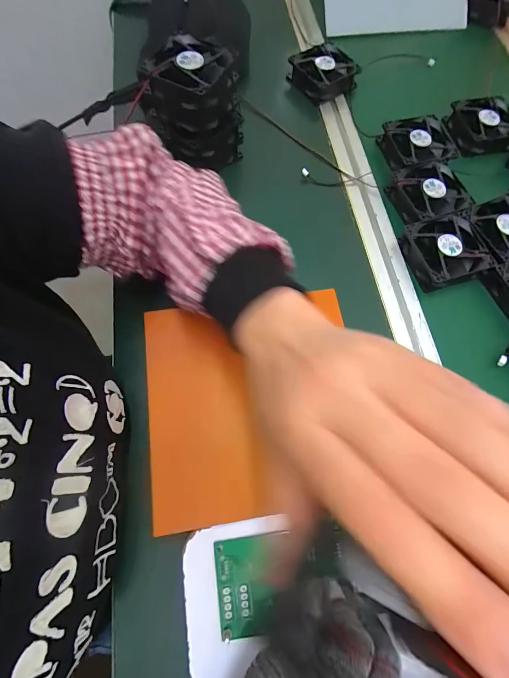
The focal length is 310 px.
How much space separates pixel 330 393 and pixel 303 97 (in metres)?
0.520

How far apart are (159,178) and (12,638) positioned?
309 millimetres

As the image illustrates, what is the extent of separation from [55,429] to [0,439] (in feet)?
0.099

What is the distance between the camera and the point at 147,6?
21.16 inches

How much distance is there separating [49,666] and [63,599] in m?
0.035

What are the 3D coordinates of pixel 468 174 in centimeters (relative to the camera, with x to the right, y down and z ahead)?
(29.7, -22.8, 42.6)

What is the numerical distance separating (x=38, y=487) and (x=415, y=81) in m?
0.814

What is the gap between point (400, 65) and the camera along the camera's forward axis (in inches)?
20.61

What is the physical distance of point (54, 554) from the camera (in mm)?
189

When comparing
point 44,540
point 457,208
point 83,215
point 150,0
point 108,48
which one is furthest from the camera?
point 150,0

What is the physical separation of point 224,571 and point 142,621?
10.7 cm

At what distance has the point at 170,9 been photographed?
0.521 metres

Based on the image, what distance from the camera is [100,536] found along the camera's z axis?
8.84 inches

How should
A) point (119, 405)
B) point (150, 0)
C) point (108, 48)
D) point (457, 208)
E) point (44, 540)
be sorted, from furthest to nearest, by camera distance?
point (150, 0) → point (108, 48) → point (457, 208) → point (119, 405) → point (44, 540)

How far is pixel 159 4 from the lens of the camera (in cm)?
54.0

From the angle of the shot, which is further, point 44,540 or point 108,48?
point 108,48

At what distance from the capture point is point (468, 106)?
434mm

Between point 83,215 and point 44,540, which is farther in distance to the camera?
point 83,215

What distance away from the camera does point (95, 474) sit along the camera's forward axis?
0.221m

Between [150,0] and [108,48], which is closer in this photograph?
[108,48]

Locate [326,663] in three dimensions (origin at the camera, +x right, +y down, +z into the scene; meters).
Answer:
(0.042, 0.192, 0.182)

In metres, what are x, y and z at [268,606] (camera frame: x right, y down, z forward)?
(0.011, 0.205, 0.236)

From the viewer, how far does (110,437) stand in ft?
0.804
